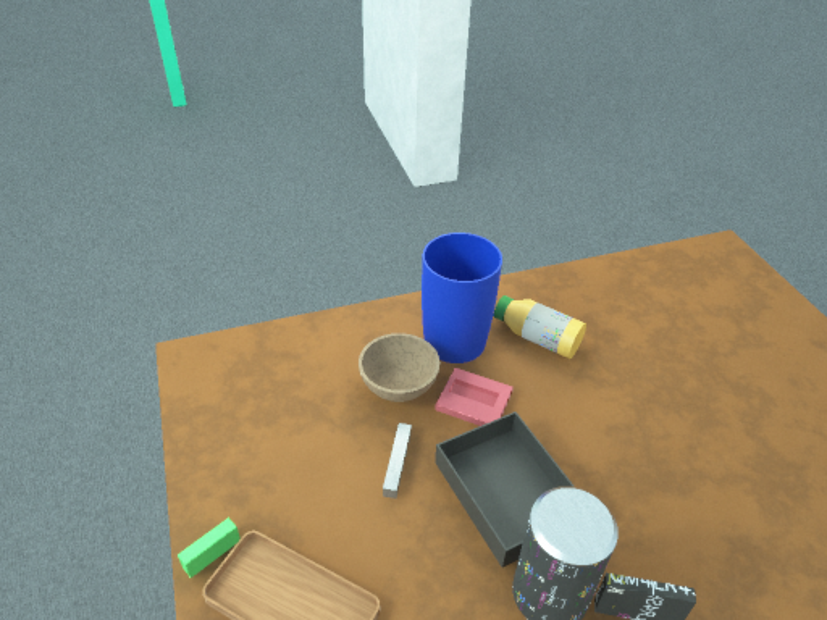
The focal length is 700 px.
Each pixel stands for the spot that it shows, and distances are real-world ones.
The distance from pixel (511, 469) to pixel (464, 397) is 9.6cm.
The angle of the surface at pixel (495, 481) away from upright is 90 deg.
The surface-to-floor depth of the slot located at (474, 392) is 0.8cm.
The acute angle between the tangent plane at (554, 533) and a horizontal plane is 1 deg.
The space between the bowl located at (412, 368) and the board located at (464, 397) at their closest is 1.6cm.
